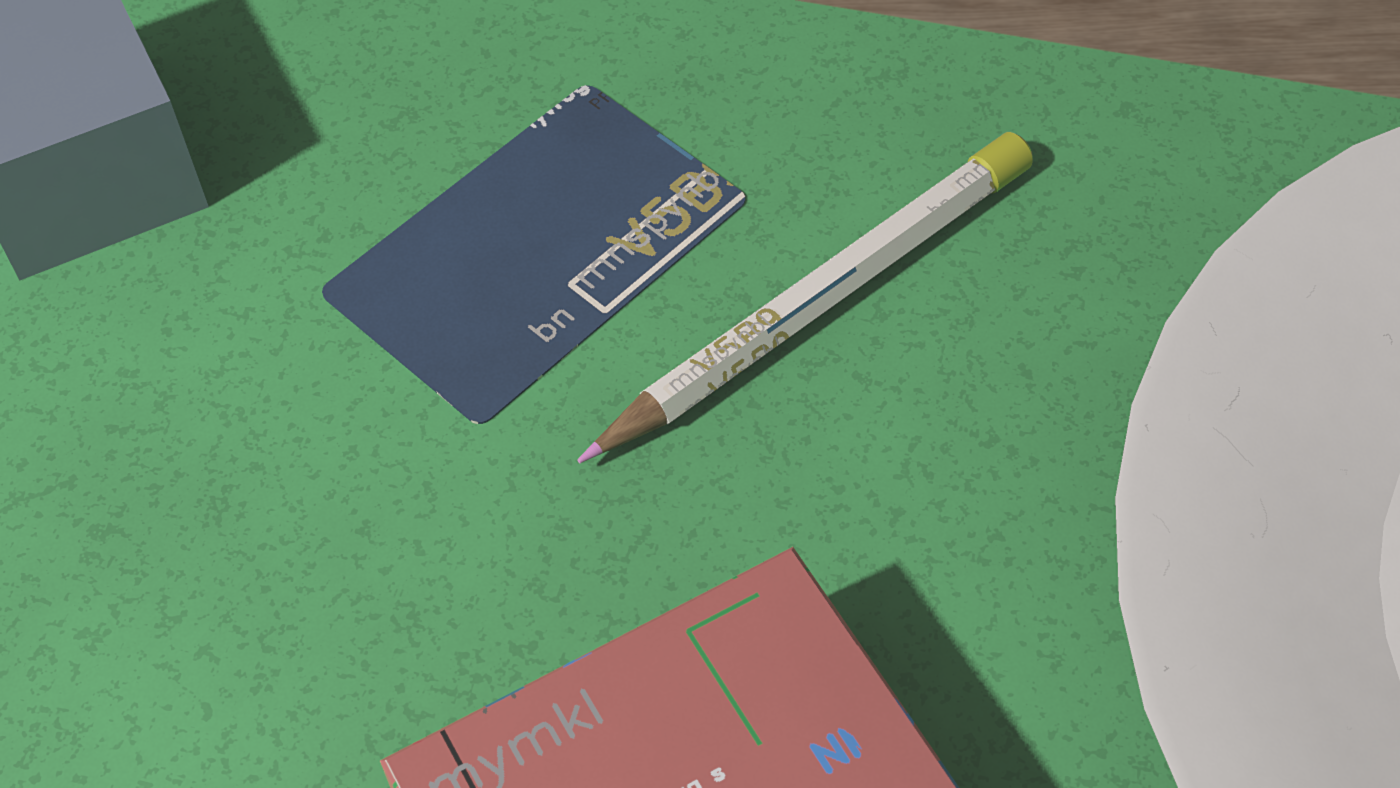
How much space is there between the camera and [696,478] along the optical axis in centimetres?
41.0

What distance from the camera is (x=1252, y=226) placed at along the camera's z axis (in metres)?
0.418

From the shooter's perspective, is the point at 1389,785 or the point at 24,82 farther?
the point at 24,82

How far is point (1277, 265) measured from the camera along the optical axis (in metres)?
0.415

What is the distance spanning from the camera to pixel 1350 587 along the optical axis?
38.5 centimetres

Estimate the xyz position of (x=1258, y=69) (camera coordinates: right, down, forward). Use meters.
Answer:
(0.486, -0.282, 1.691)

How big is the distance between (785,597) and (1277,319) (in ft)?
0.420

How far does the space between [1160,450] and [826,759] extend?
0.098 metres

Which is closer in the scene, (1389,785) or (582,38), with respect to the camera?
(1389,785)

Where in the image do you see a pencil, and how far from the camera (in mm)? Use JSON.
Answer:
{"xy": [817, 292], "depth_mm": 424}

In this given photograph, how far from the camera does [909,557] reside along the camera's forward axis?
39.8cm

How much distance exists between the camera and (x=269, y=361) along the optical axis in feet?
1.406

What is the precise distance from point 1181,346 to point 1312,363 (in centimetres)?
3.0

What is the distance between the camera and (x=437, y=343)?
429 millimetres

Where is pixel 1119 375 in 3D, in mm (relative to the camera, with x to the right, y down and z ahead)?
(91, -4, 422)

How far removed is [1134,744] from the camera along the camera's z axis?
374 mm

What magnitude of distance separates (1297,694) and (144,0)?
32.3 centimetres

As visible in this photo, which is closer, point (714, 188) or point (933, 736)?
point (933, 736)
